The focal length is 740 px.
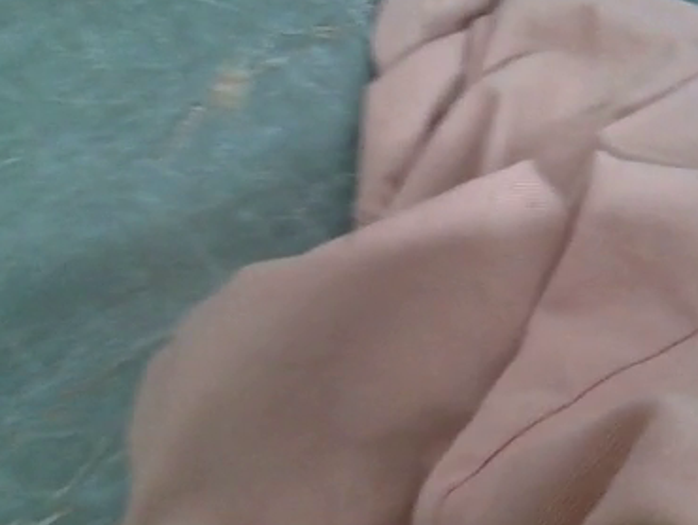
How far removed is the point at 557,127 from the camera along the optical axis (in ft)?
0.776

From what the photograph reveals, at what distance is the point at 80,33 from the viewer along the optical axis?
0.254m

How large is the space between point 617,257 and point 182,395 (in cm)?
10.6

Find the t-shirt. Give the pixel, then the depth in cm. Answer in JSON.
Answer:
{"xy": [600, 314], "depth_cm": 15.8}

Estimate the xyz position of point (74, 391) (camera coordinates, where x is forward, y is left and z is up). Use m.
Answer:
(0.208, 0.074, -0.035)

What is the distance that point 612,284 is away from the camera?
0.524 ft

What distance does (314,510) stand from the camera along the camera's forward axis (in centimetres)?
18.5

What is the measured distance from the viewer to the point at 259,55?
0.270 meters

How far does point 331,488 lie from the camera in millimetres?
186

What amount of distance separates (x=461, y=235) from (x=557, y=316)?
29mm

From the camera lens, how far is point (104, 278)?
0.224 meters

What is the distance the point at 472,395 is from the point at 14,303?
0.421 ft

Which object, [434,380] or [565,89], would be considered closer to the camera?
[434,380]

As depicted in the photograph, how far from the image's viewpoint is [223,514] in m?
0.180

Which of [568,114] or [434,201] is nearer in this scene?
[434,201]

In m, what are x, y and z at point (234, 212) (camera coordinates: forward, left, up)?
(0.243, 0.035, 0.015)

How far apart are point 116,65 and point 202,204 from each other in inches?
2.13

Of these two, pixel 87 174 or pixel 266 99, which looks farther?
pixel 266 99
